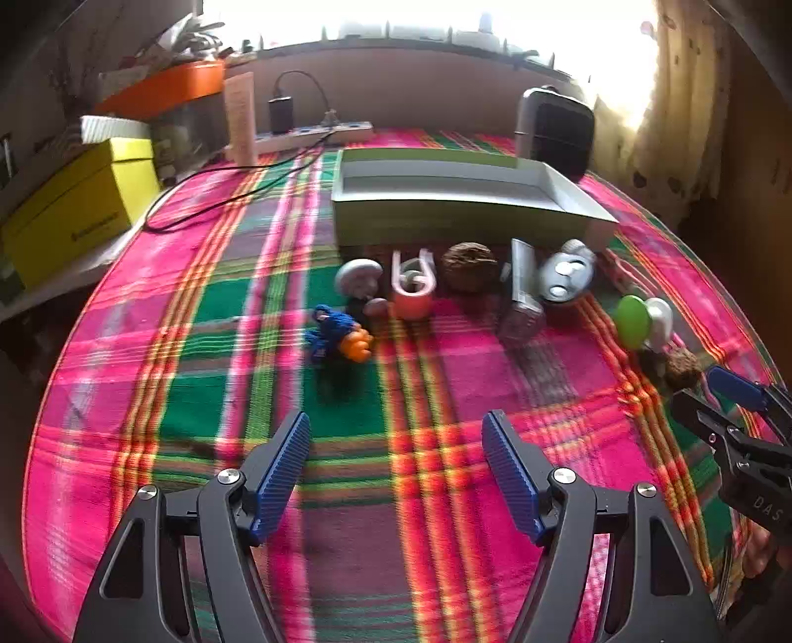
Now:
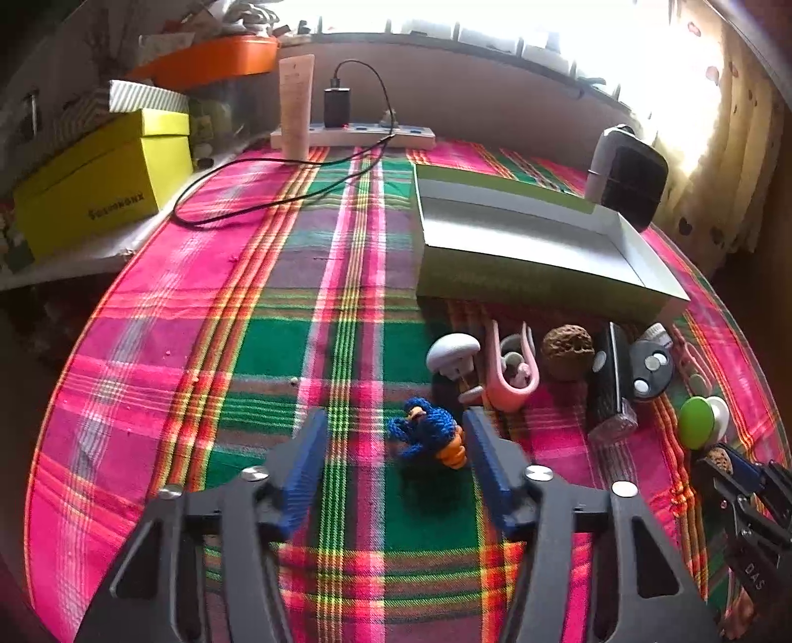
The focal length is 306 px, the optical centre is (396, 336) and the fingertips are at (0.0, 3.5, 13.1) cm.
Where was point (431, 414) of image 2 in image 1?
[331, 314]
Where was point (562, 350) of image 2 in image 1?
[459, 263]
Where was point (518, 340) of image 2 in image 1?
[418, 261]
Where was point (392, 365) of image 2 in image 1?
[313, 296]
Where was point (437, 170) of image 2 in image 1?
[362, 151]
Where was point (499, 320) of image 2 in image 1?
[404, 251]
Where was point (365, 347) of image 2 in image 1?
[292, 288]
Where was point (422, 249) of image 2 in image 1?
[332, 206]
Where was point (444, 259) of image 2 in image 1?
[353, 211]
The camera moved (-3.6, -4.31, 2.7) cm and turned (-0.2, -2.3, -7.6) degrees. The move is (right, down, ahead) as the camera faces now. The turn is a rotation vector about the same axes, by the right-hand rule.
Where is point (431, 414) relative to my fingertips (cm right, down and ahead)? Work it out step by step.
Same point in image 1: (331, 314)
Lens distortion: small
Corrected for the turn = (331, 314) rotated by (0.2, 2.3, 7.6) degrees = (347, 306)
Shift in y = 306 - 414 = -108 px
Pixels from centre = 306 - 336 = -30 px
Depth = (focal length * move down - pixels from centre * move ahead) / shift = (306 * (-4.31) - (-30) * 2.7) / (-108) = (-1318.86 - (-81)) / (-108) = -1237.86 / (-108) = 11.5 cm
Right of the camera = (x - centre x) * depth / focal length = (431 - 396) * 11.5 / 306 = 1.3 cm
Down from the camera = (y - centre y) * depth / focal length = (414 - 336) * 11.5 / 306 = 2.9 cm
From the fingertips = (right, down, depth) - fingertips = (1.3, 2.9, 11.5) - (0.0, 3.5, 13.1) = (1.3, -0.6, -1.6) cm
If I closed now, would that point be between the fingertips? yes
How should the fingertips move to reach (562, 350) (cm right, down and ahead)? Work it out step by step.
Same point in image 1: (459, 263)
Lens distortion: too large to triangulate
Estimated depth ≈ 13.6 cm
Right of the camera ≈ 8.3 cm
Down from the camera ≈ 0.7 cm
From the fingertips = (right, down, depth) - fingertips = (8.3, 0.7, 13.6) - (0.0, 3.5, 13.1) = (8.3, -2.8, 0.5) cm
If I closed now, would that point be between the fingertips? no
